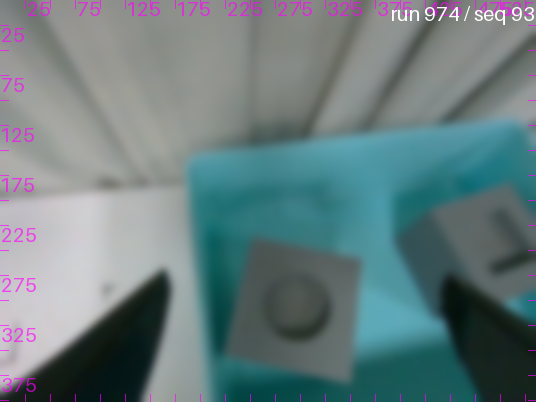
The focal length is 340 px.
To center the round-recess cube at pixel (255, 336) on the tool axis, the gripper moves 1.7 centimeters left and 12.7 centimeters down.
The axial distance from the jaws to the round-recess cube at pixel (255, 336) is 8.0 centimeters.
